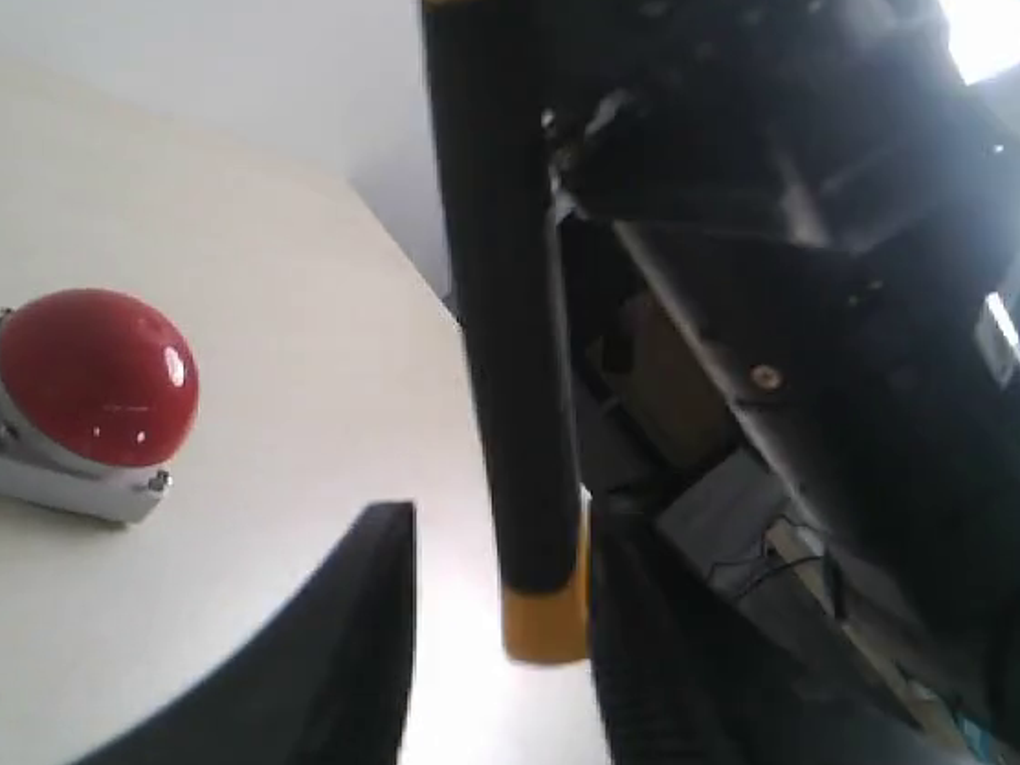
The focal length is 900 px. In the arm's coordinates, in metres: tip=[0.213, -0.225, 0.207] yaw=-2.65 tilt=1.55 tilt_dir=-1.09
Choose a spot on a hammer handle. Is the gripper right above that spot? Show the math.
Hammer handle: pixel (494, 294)
Where the gripper would land: below the picture
Error right in the picture ~ -0.029 m
Error up in the picture ~ 0.001 m
Picture right, in the arm's axes = (cos(yaw), sin(yaw)) = (cos(-2.65), sin(-2.65)) = (-0.882, -0.472)
Picture up, in the arm's axes = (-sin(yaw), cos(yaw)) = (0.472, -0.882)
Move = error right * picture right + error up * picture up = -0.029 * (-0.882, -0.472) + 0.001 * (0.472, -0.882) = (0.026, 0.013) m
New position = tip + move = (0.213, -0.225) + (0.026, 0.013) = (0.239, -0.212) m
Distance to move = sqrt(0.026**2 + 0.013**2) = 0.029 m
Lined up (within 0.02 m)? 0.029 >= 0.02, so no
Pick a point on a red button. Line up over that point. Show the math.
Red button: pixel (94, 375)
Where the gripper would land: below the picture
Error right in the picture ~ -0.052 m
Error up in the picture ~ 0.242 m
Picture right, in the arm's axes = (cos(yaw), sin(yaw)) = (cos(-2.65), sin(-2.65)) = (-0.882, -0.472)
Picture up, in the arm's axes = (-sin(yaw), cos(yaw)) = (0.472, -0.882)
Move = error right * picture right + error up * picture up = -0.052 * (-0.882, -0.472) + 0.242 * (0.472, -0.882) = (0.160, -0.189) m
New position = tip + move = (0.213, -0.225) + (0.160, -0.189) = (0.373, -0.414) m
Distance to move = sqrt(0.160**2 + (-0.189)**2) = 0.248 m
Already lined up (within 0.02 m)? 0.248 >= 0.02, so no
